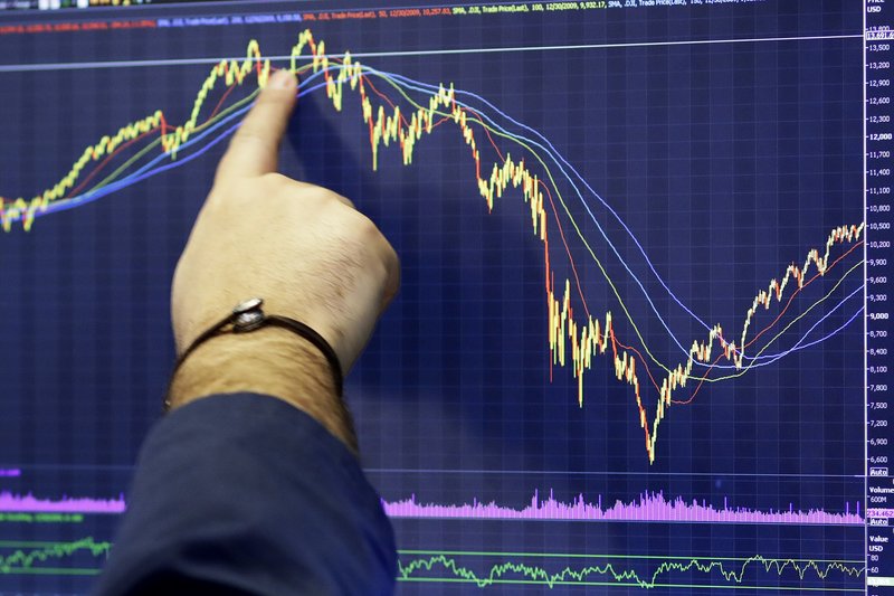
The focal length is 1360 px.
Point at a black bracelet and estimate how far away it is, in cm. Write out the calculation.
Position in the image: (253, 322)
Endpoints: (181, 353), (322, 338)
Span in the image = √((322 - 181)² + (353 - 338)²) = 142 px
Real span ≈ 6.3 cm
Depth = focal length · real span / span in the image = 1360 · 6.3 / 142 = 60.3 cm
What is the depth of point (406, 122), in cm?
82.5
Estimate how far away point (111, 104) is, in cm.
85.3
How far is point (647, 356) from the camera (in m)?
0.803
